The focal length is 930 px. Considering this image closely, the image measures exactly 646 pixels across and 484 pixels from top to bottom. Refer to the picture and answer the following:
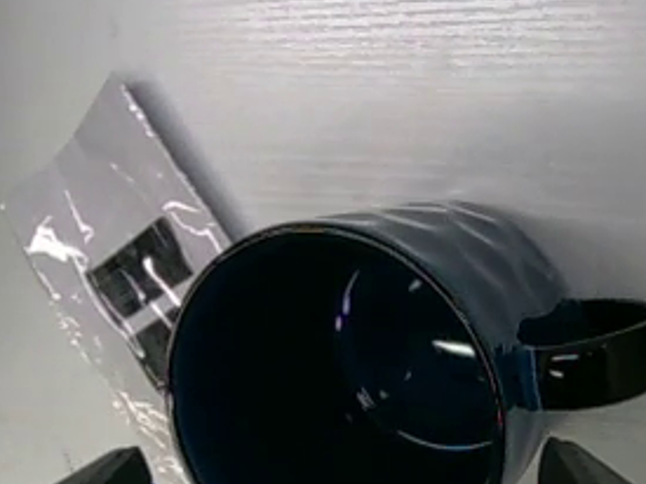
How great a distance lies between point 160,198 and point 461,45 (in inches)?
4.75

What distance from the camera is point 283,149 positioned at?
1.008 feet

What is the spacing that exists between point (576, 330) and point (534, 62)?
0.083 m

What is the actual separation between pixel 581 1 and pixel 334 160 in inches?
3.48

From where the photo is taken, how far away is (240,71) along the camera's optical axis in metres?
0.311

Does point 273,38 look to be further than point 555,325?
Yes

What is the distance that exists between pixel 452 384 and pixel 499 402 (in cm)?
8.4

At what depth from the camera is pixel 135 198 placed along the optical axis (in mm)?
339

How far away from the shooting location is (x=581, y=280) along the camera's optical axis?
10.46 inches

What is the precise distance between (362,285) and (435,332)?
0.026m

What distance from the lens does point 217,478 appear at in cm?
23.4

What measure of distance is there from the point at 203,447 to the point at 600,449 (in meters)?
0.119

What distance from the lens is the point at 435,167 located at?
0.929ft

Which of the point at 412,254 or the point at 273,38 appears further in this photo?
the point at 273,38

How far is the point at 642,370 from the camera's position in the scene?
0.189m

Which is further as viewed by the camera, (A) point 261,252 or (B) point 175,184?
(B) point 175,184

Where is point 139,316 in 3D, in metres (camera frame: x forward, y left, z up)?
(0.346, 0.067, -0.028)

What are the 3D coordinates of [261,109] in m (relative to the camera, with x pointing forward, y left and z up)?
(0.309, 0.019, 0.042)

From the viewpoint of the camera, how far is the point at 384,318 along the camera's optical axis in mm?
280

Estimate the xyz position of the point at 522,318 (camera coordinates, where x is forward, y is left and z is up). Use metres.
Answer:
(0.217, -0.047, -0.018)

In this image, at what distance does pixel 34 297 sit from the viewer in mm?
370
